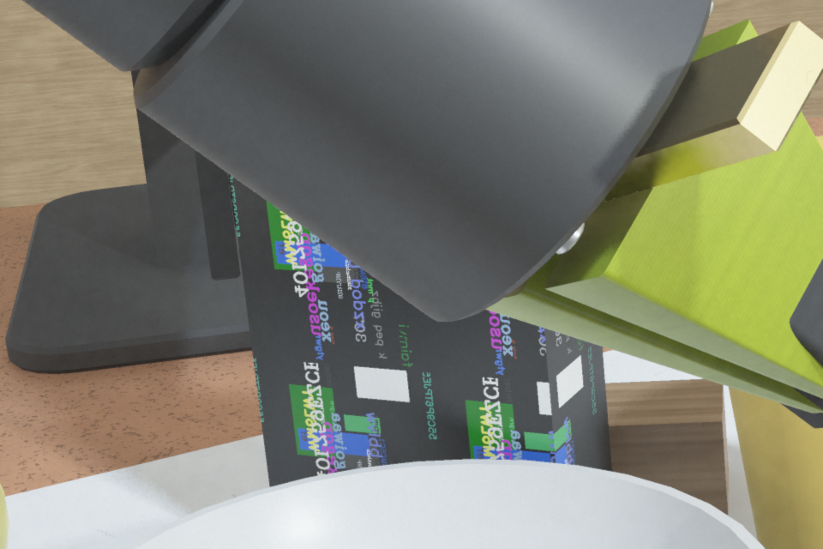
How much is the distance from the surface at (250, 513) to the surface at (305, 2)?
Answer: about 0.298 m
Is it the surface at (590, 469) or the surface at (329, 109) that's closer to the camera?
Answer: the surface at (329, 109)
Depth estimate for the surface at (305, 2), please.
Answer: about 0.243 m
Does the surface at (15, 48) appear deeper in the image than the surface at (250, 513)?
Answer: yes
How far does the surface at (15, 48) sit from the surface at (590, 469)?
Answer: about 2.433 m
